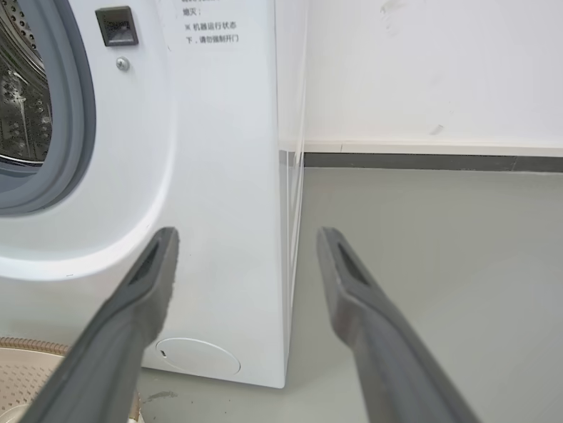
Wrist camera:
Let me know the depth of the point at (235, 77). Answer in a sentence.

The point at (235, 77) lies at roughly 20.7 centimeters from the camera.

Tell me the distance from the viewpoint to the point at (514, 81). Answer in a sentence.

From the viewpoint of this photo, the point at (514, 81) is 77.4 centimeters away.

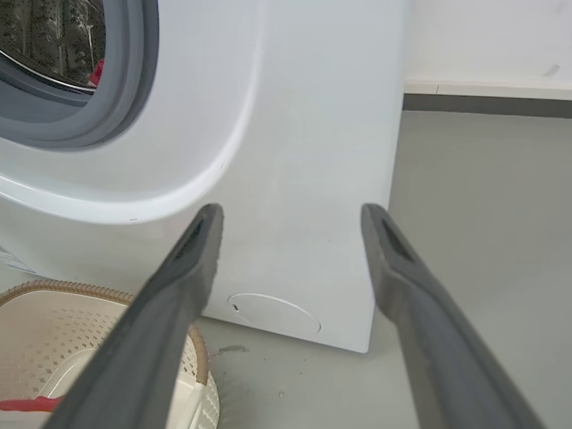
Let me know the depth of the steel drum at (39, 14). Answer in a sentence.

The steel drum at (39, 14) lies at roughly 51.2 centimeters from the camera.

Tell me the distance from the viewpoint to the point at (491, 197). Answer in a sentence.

From the viewpoint of this photo, the point at (491, 197) is 62.4 centimeters away.

